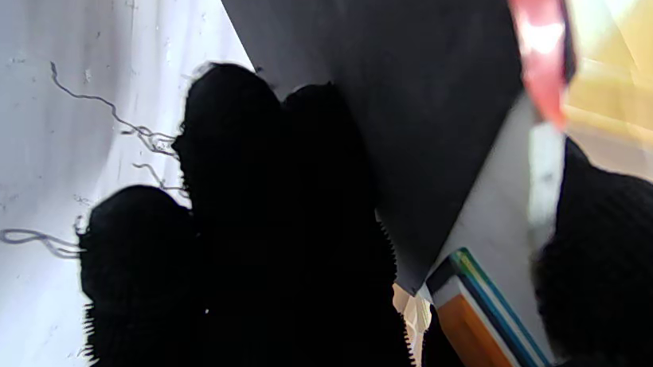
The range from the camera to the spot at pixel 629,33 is 0.496 meters.
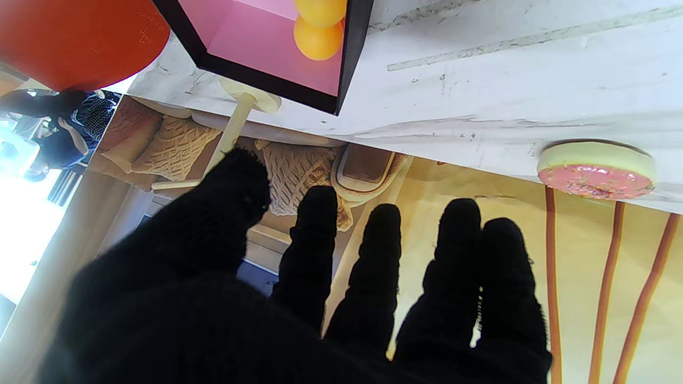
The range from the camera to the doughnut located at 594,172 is 0.277 meters.
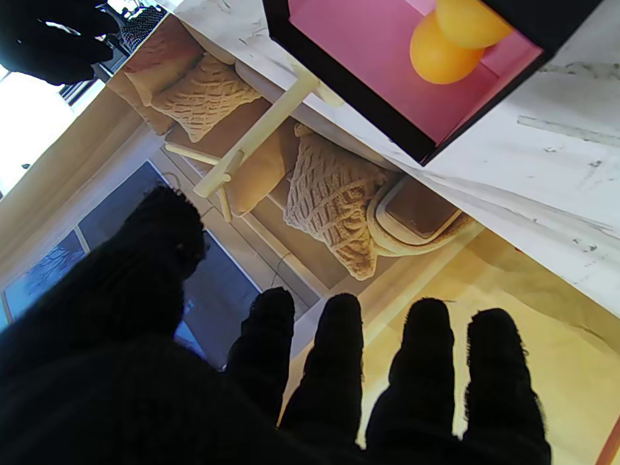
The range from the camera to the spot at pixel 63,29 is 0.265 meters.
